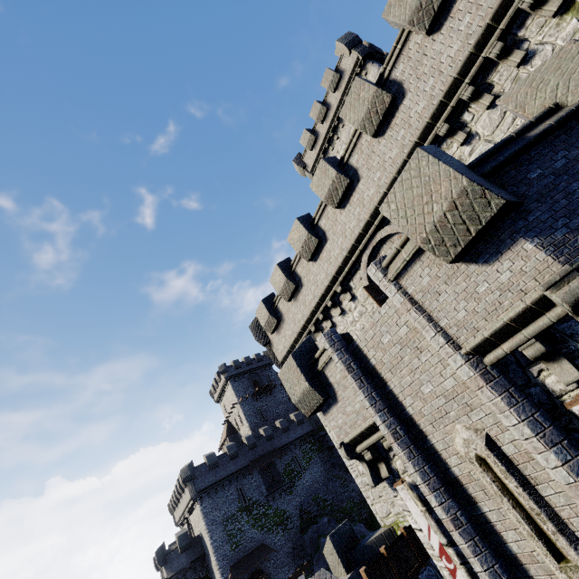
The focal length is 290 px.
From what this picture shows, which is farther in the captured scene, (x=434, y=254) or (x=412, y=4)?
(x=412, y=4)

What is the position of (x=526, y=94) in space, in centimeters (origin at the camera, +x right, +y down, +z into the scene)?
(479, -394, 586)

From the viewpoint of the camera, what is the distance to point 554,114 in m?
5.46

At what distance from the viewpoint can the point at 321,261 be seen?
45.4 feet

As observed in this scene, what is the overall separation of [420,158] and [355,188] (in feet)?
21.7

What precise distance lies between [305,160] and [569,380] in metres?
28.9

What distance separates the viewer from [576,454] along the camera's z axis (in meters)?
4.62

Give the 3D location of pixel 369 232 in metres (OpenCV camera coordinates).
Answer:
(3.18, -2.28, 11.48)

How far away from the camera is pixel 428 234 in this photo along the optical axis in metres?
5.39

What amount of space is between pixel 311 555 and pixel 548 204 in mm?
45258

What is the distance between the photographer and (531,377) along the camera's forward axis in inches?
209

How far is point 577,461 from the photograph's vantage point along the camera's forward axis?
4590 mm

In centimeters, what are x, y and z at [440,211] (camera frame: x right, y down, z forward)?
(267, -139, 514)

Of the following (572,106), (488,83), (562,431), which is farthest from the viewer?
(488,83)

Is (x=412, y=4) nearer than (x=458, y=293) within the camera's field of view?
No

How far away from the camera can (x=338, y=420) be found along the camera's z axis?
9.00 metres

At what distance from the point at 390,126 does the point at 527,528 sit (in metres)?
11.3

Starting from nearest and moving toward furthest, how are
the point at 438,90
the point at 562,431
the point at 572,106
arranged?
1. the point at 562,431
2. the point at 572,106
3. the point at 438,90

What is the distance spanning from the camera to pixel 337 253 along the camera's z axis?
12922mm

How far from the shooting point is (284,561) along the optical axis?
35312 mm

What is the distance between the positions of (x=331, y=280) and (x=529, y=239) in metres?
8.91

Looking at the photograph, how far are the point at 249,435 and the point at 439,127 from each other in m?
44.9

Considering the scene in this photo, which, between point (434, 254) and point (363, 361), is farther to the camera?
point (363, 361)
